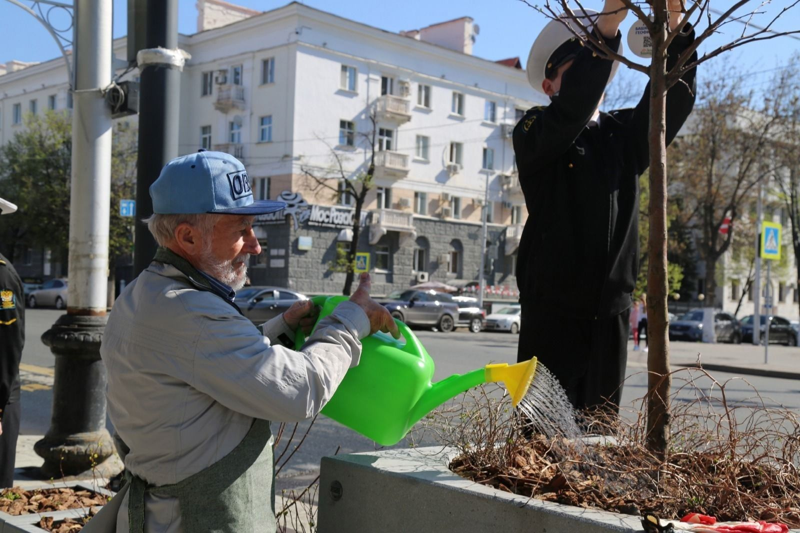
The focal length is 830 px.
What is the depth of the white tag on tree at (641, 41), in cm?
323.4
